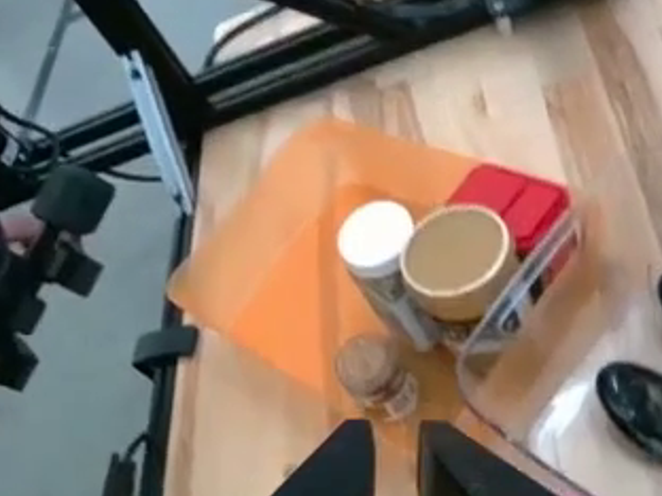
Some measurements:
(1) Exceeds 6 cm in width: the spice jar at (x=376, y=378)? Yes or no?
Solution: no
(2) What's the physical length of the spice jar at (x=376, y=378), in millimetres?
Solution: 59
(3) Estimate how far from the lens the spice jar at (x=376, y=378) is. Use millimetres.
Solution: 409
